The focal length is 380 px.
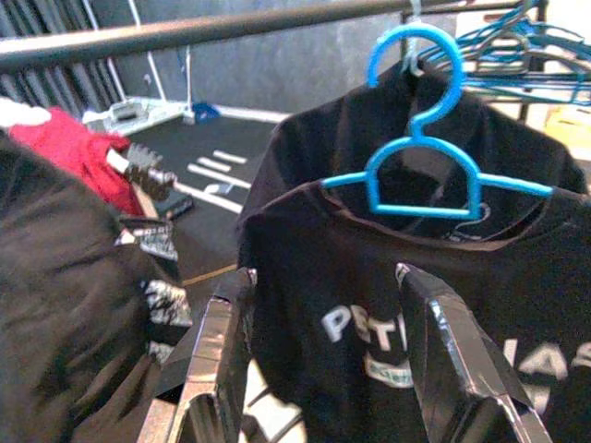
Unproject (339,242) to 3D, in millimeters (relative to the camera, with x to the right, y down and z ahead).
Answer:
(34, 18, 300)

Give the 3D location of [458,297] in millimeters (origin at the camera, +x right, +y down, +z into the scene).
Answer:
(37, 18, 85)

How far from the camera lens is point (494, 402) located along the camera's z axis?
62mm

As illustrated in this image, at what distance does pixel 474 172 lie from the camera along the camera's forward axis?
294 mm

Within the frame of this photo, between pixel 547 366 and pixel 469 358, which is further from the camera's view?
pixel 547 366

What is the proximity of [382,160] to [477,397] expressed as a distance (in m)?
0.283

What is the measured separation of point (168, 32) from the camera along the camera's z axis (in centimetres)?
26.9

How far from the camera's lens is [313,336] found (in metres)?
0.358

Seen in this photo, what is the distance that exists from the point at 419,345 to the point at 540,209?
0.613 ft

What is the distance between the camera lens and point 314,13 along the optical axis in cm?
33.5

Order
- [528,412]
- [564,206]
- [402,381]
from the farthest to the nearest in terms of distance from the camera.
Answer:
[402,381]
[564,206]
[528,412]

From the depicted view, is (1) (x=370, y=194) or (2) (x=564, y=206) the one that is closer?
(2) (x=564, y=206)

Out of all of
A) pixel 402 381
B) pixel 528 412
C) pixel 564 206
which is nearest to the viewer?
pixel 528 412

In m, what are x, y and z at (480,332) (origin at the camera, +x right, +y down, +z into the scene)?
(0.037, 0.023, 0.075)

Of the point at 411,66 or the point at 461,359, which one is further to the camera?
the point at 411,66

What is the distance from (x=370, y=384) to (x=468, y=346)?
1.053 feet

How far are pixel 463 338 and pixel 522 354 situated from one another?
0.259m

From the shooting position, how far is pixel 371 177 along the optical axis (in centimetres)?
33.7

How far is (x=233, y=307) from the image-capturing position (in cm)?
8.2

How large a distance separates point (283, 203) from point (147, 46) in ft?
0.487

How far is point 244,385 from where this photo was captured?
8.6 centimetres

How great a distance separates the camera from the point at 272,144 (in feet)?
1.390
